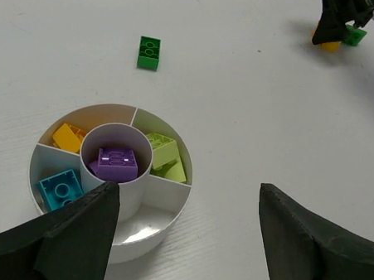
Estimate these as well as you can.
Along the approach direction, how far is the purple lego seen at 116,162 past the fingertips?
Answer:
For the fingertips to be even with the purple lego seen at 116,162, the arm must advance 0.085 m.
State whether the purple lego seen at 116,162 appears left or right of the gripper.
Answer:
For alignment with the purple lego seen at 116,162, the direction of travel is left.
